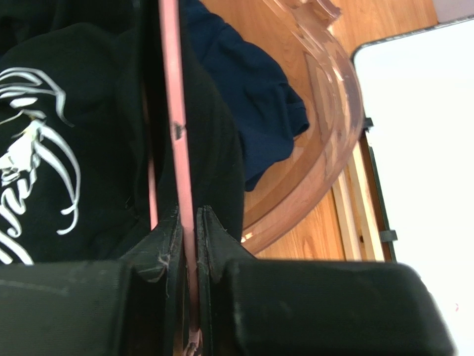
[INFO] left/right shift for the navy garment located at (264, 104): Right: 8 cm
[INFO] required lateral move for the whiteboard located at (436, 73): Right
